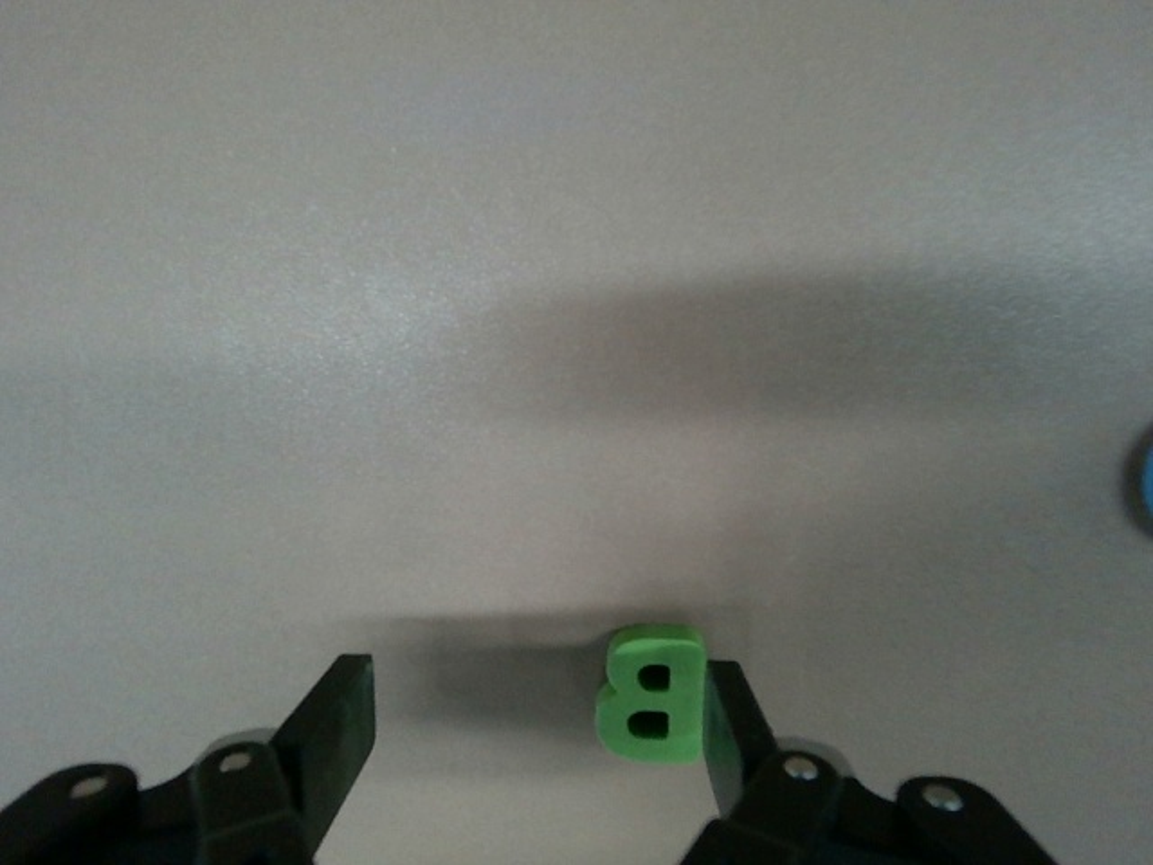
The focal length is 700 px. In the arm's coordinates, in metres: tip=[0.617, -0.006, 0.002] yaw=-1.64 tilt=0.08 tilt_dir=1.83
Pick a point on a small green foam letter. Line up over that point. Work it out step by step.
Small green foam letter: pixel (651, 703)
Going straight down, the gripper lands at: (541, 694)
Offset right in the picture ≈ 0.027 m
Offset up in the picture ≈ 0.003 m
Picture right, in the arm's axes = (cos(yaw), sin(yaw)) = (cos(-1.64), sin(-1.64)) = (-0.069, -0.998)
Picture up, in the arm's axes = (-sin(yaw), cos(yaw)) = (0.998, -0.069)
Move = offset right × picture right + offset up × picture up = 0.027 × (-0.069, -0.998) + 0.003 × (0.998, -0.069) = (0.001, -0.027) m
New position = tip + move = (0.617, -0.006) + (0.001, -0.027) = (0.618, -0.033) m
Distance to move = √(0.001² + (-0.027)²) = 0.027 m
Lined up before moving (within 0.02 m)? 0.027 ≥ 0.02, so no
